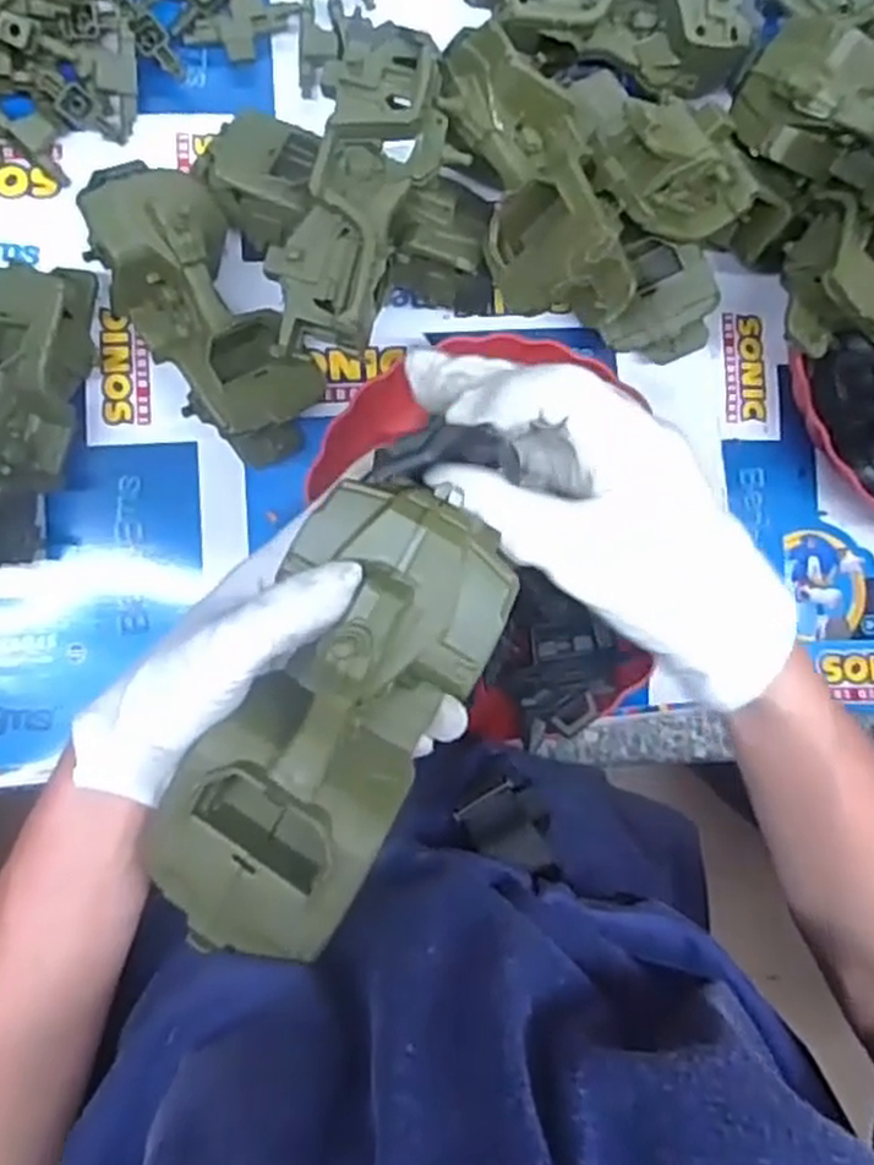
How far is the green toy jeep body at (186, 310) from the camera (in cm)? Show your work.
Edges: (111, 169), (286, 459)
Real size: about 20.8 cm
Apparent size = sqrt((286 - 111)^2 + (459 - 169)^2) = 339 px
Focal length: about 890 px
Distance = focal length * real size / apparent size = 890 * 20.8 / 339 = 54.6 cm
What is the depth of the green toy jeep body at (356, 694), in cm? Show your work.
Edges: (431, 491), (202, 947)
Real size: about 18.7 cm
Apparent size = sqrt((431 - 202)^2 + (947 - 491)^2) = 510 px
Distance = focal length * real size / apparent size = 890 * 18.7 / 510 = 32.6 cm
